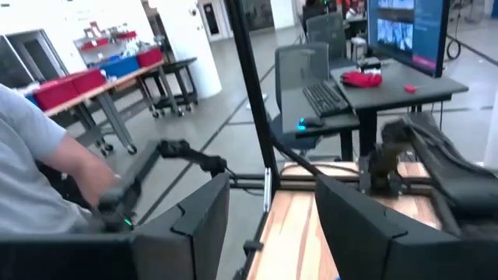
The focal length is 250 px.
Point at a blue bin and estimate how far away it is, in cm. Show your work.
Pixel: (118, 67)
Opposite edges: (105, 71), (138, 63)
Size in pixels = sqrt((138 - 105)^2 + (71 - 63)^2) = 34 px
Physical size: about 44.3 cm
Depth = focal length * physical size / size in pixels = 250 * 44.3 / 34 = 325.7 cm
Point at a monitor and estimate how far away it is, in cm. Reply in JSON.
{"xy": [407, 22], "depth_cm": 99.4}
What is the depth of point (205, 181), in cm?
264.7
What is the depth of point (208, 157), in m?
1.005
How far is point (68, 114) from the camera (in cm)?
348.6
